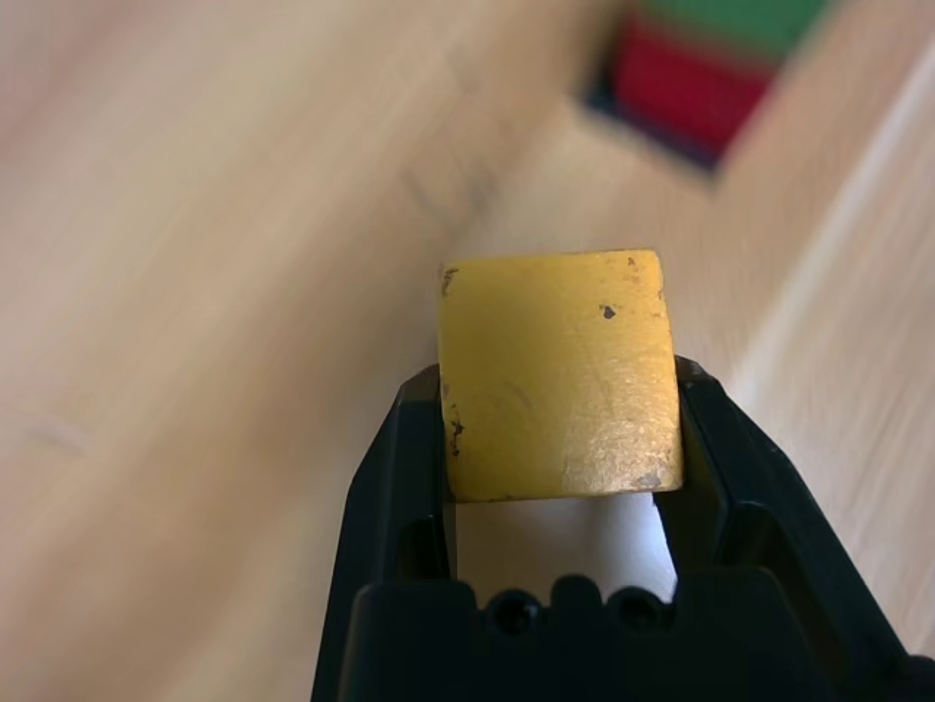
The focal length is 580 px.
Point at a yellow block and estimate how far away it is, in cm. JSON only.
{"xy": [560, 394], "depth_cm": 10.0}
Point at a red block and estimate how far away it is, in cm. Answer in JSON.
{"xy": [674, 91], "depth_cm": 16.7}
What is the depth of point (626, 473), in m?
0.10
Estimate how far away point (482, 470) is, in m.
0.10
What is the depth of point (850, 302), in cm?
15.9
